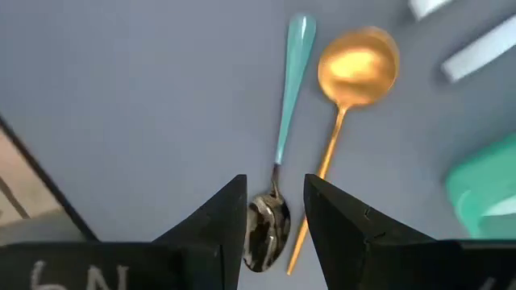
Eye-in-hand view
1. Moving sideways, through which edge could the gold spoon at (352, 89) leave the frame only after the longer trip: right or left?
left
2. With the camera held level facing south, which way from centre lies the gold spoon at (352, 89), east or west?
west
